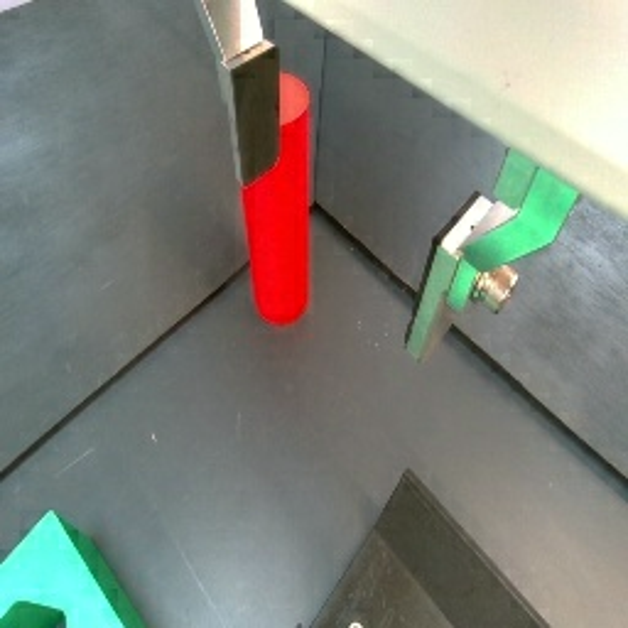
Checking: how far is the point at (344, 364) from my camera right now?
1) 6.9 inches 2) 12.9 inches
2
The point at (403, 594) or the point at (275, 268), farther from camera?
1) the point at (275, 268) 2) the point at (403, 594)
1
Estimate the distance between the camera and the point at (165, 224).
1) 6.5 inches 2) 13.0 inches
2
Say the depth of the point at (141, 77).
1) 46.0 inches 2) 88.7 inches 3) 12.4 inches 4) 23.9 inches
3
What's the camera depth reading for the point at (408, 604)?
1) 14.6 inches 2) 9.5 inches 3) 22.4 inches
2
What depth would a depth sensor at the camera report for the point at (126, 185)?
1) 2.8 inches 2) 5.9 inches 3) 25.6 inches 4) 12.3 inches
4
